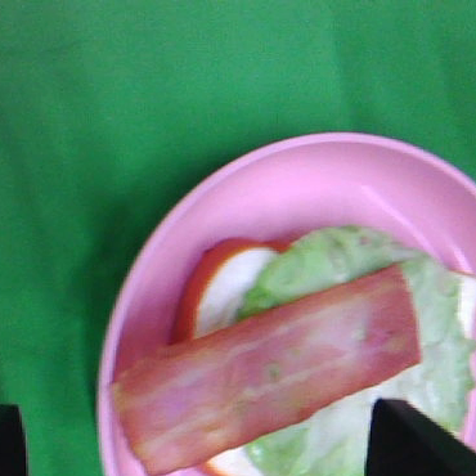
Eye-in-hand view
gripper lateral delta to the bent reddish-brown bacon strip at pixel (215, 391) = right by 0.9 centimetres
the bent reddish-brown bacon strip axial distance ahead of gripper = 9.1 centimetres
